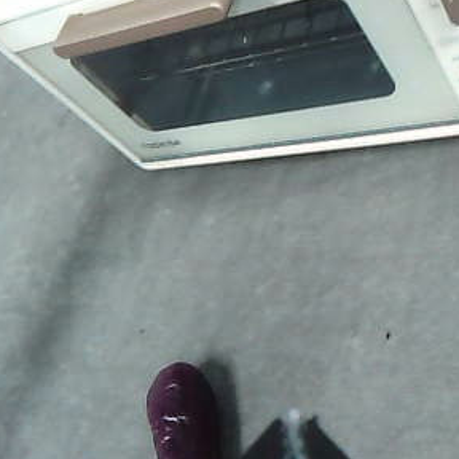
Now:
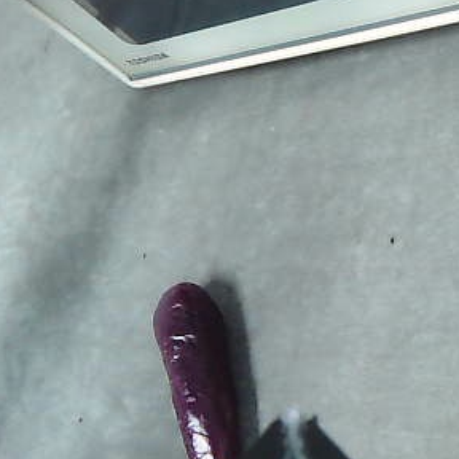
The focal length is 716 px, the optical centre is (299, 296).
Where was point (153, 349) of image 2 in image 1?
[144, 427]
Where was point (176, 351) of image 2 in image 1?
[167, 432]
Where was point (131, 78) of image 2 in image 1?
[143, 160]
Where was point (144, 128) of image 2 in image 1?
[151, 207]
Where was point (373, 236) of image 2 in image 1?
[370, 330]
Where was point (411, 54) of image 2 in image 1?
[414, 159]
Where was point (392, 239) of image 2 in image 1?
[388, 335]
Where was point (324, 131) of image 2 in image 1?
[327, 224]
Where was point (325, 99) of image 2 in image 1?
[330, 194]
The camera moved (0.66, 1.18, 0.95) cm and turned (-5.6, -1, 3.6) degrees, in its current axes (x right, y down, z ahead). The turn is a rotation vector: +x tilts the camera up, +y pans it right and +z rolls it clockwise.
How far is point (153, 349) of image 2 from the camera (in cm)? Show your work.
Same point in image 1: (144, 427)
Lens distortion: small
Without the rotation = (144, 427) rotated by (5.6, 1, -3.6) degrees = (165, 364)
Shift in y = 364 - 349 = 15 px
Pixels from centre = 364 - 296 = 68 px
Depth = (focal length × move down - pixels from centre × move ahead) / shift = (716 × 1.18 - 68 × 0.95) / 15 = (844.88 - 64.6) / 15 = 780.28 / 15 = 52.0 cm
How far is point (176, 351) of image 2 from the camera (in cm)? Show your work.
Same point in image 1: (167, 432)
Lens distortion: small
Without the rotation = (167, 432) rotated by (5.6, 1, -3.6) degrees = (188, 368)
Shift in y = 368 - 351 = 17 px
Pixels from centre = 368 - 296 = 72 px
Depth = (focal length × move down - pixels from centre × move ahead) / shift = (716 × 1.18 - 72 × 0.95) / 17 = (844.88 - 68.4) / 17 = 776.48 / 17 = 45.7 cm
